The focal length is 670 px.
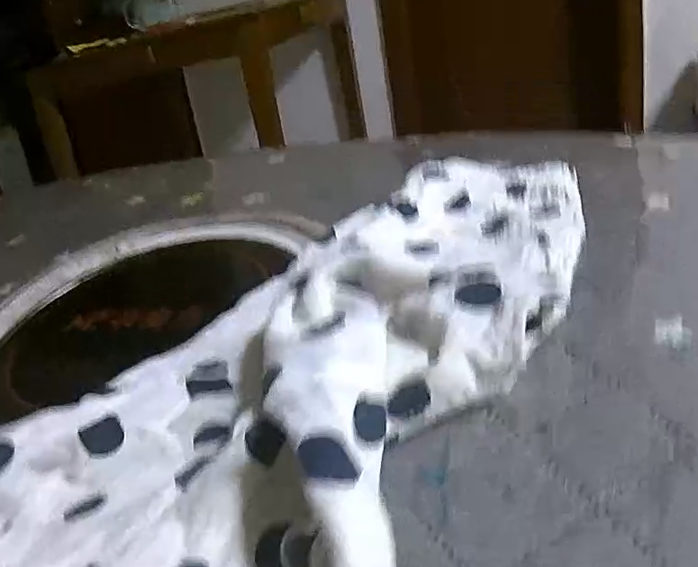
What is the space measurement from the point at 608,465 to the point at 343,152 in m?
0.486

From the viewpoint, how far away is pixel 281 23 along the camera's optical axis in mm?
1732

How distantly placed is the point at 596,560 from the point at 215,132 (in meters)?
2.624

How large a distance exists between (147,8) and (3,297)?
183.6 centimetres

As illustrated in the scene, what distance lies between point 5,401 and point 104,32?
2.541 meters

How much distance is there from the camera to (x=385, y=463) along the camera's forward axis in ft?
0.883

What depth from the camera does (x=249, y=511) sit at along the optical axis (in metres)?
0.234

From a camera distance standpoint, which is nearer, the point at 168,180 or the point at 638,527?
the point at 638,527

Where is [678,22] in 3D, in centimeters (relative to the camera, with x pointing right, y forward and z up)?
(102.3, 188.7, 91.2)

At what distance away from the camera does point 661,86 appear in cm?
201.1

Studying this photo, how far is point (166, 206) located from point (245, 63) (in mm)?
1115

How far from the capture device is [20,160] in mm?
3662

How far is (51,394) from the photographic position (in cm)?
37.8

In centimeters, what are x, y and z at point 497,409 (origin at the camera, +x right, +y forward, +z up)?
(6.6, 28.8, -5.5)

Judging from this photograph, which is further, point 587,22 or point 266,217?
point 587,22

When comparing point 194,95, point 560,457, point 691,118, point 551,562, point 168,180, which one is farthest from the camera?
point 194,95

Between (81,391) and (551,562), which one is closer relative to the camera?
(551,562)

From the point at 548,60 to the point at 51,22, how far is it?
208.2 centimetres

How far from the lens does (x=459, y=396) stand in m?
0.292

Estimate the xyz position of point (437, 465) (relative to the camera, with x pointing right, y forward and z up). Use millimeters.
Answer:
(36, 263, -74)

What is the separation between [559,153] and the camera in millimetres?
583

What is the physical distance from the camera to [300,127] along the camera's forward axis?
100.04 inches

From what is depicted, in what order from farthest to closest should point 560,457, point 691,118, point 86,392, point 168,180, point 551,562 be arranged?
point 691,118 > point 168,180 > point 86,392 > point 560,457 > point 551,562
